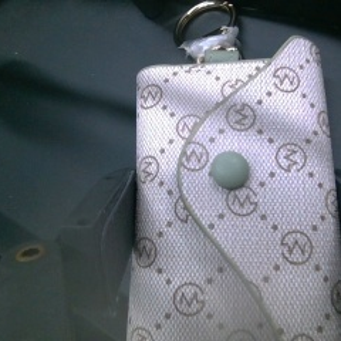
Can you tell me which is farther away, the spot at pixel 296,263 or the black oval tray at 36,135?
black oval tray at 36,135
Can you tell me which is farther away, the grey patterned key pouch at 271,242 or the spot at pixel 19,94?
spot at pixel 19,94
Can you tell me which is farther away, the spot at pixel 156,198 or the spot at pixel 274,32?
spot at pixel 274,32
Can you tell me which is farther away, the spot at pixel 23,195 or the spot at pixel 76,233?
spot at pixel 23,195
